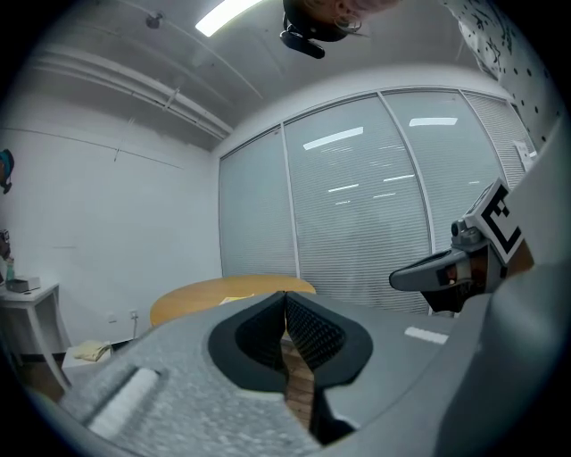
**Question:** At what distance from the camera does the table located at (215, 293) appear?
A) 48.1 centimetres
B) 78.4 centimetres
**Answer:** B)

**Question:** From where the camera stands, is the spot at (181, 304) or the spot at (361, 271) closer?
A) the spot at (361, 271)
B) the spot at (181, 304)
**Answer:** B)

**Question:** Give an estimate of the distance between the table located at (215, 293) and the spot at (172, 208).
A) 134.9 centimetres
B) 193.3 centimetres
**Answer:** A)

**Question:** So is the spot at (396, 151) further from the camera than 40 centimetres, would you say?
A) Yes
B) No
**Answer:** A)

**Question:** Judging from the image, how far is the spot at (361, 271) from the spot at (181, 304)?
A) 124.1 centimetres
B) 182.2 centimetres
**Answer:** A)

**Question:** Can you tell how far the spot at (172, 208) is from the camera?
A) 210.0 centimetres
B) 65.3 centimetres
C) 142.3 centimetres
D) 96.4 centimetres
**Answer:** C)

